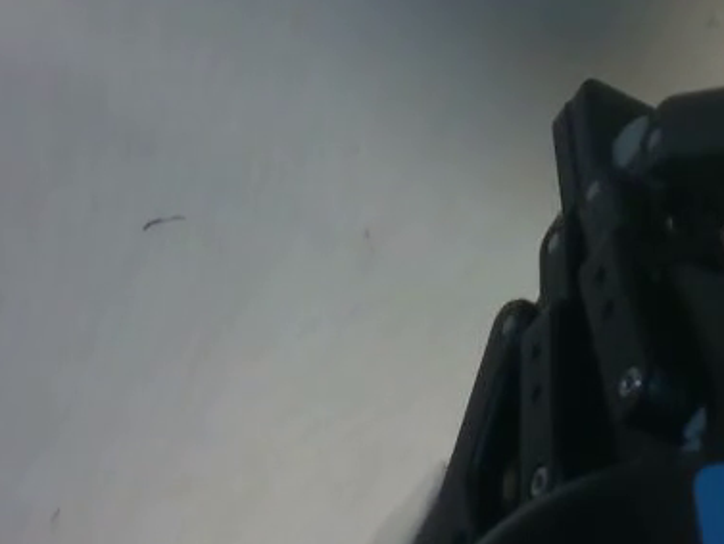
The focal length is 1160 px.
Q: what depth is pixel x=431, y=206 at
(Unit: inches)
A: I'd say 18.2 inches.
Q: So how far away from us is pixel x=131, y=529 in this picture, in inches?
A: Maybe 19.1 inches.
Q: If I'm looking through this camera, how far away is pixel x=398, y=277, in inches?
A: 18.4 inches from the camera.
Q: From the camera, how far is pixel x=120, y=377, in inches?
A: It's roughly 18.4 inches from the lens.
